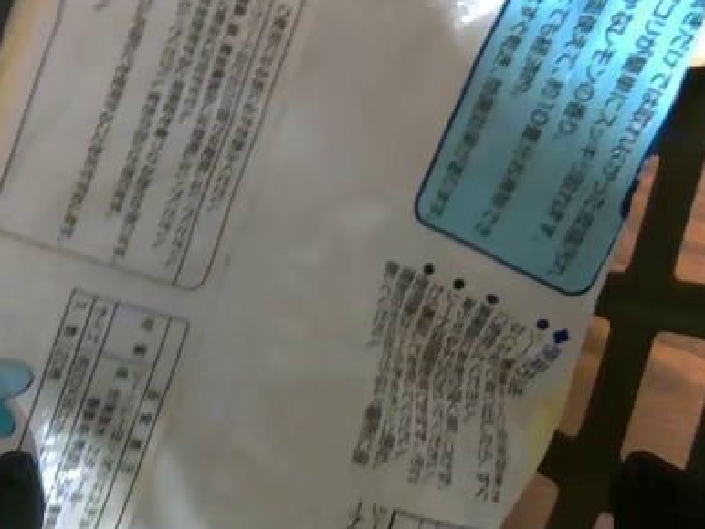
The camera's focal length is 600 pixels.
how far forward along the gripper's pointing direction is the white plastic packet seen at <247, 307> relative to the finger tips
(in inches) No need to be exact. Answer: about 1 inch
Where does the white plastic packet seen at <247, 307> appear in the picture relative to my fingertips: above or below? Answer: above
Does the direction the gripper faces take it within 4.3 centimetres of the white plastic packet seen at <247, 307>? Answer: yes
